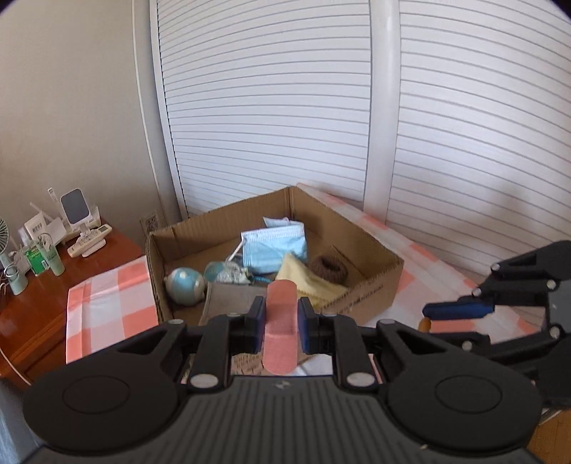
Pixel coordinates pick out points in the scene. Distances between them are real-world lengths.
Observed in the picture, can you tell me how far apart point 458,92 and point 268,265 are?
0.399 meters

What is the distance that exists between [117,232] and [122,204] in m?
0.304

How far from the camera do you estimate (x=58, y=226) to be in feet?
1.855

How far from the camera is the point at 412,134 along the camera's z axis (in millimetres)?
392

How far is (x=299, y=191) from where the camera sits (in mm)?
434

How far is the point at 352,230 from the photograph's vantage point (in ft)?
1.111

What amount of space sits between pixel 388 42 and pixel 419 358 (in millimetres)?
461

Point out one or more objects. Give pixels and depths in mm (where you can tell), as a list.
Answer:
- wooden nightstand [89,264]: 501 mm
- pink sponge strip [281,321]: 135 mm
- brown hair tie [328,268]
- grey cloth [232,300]: 299 mm
- blue-white ball [186,282]: 295 mm
- cardboard box [375,289]: 258 mm

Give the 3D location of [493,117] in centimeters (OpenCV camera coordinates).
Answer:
(33.0, -19.2, 28.7)

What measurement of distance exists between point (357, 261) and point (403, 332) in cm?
27.0

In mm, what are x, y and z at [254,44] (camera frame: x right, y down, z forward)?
(-65, -452, 492)

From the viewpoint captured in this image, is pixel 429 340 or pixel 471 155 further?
pixel 471 155

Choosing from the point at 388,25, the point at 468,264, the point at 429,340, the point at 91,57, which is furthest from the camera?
the point at 91,57

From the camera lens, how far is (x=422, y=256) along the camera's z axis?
1.265 ft

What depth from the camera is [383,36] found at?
32.0 cm

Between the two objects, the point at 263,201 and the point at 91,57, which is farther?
the point at 91,57

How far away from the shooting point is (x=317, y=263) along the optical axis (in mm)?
339

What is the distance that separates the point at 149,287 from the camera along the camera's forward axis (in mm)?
368
